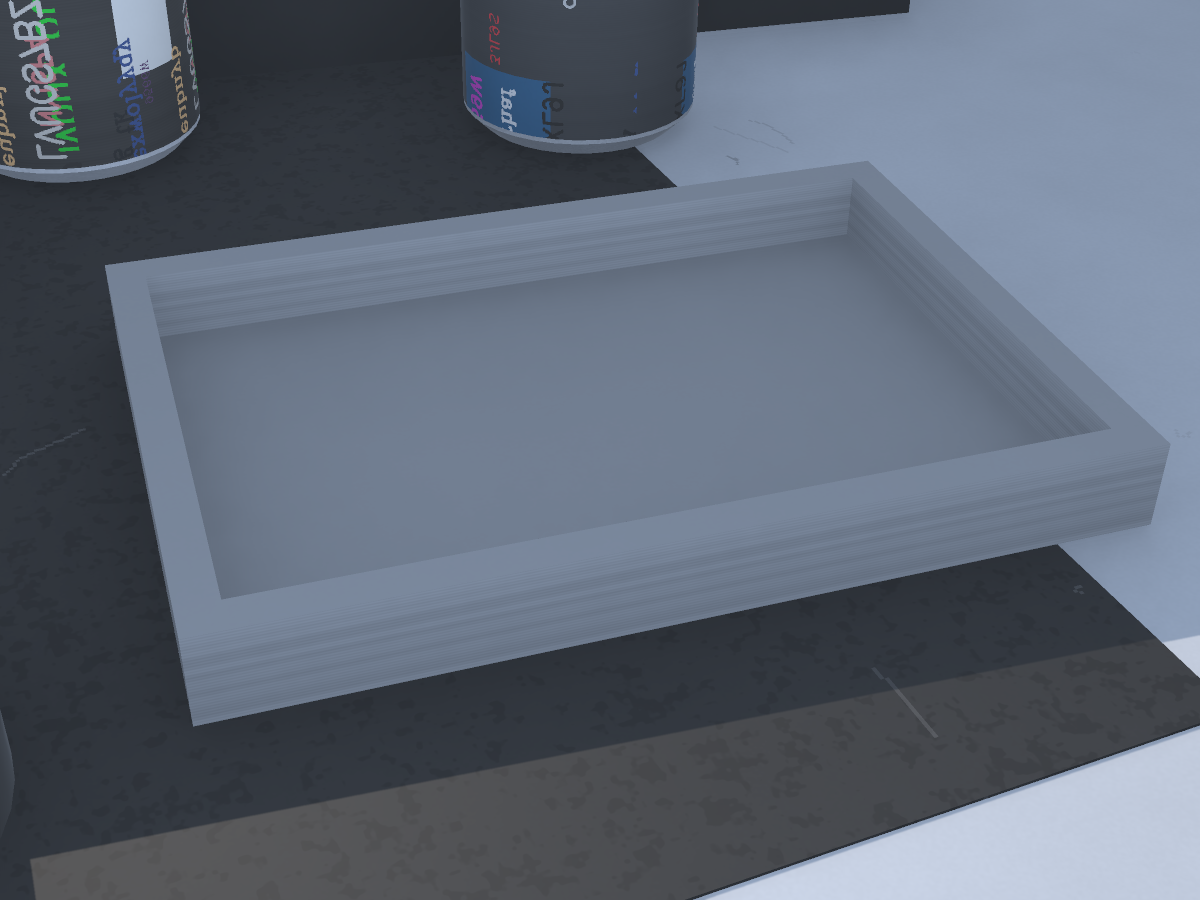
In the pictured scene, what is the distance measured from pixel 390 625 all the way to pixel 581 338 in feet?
0.301

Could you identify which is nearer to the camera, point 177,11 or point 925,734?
point 925,734

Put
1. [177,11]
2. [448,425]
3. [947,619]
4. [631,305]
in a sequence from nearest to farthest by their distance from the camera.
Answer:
[947,619]
[448,425]
[631,305]
[177,11]

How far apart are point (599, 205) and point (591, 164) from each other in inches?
2.08

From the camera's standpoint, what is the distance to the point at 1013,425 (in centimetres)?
28.3

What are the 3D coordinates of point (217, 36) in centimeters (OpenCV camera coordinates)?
(-9.1, -9.8, 40.2)

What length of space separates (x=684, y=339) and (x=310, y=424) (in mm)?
69

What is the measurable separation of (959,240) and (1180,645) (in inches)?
4.89

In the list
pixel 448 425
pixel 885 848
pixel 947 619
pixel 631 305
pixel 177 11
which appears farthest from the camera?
pixel 177 11

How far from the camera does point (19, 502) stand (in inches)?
10.49

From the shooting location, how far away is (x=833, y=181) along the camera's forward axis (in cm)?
33.1

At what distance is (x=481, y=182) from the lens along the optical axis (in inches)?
14.27

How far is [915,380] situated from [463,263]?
8.6 centimetres

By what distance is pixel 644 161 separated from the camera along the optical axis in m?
0.372

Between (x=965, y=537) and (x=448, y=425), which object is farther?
(x=448, y=425)

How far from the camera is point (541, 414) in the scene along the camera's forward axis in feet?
0.931

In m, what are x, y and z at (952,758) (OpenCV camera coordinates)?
(0.046, 0.041, 0.223)

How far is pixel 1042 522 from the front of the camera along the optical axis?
0.845 feet

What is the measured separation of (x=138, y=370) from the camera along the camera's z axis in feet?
0.886

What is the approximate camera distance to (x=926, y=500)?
0.810ft

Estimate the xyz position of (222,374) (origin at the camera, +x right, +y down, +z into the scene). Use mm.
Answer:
(-65, -13, 292)

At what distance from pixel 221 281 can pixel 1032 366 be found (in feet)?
0.462
